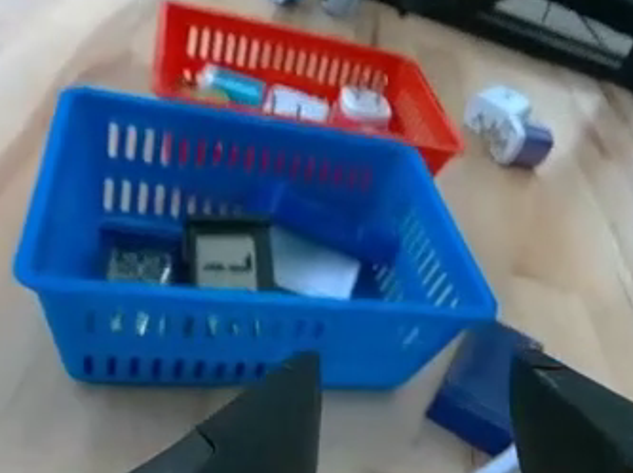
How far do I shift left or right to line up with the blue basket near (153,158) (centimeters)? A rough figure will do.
left by 10
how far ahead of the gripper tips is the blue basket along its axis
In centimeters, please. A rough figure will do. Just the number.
17
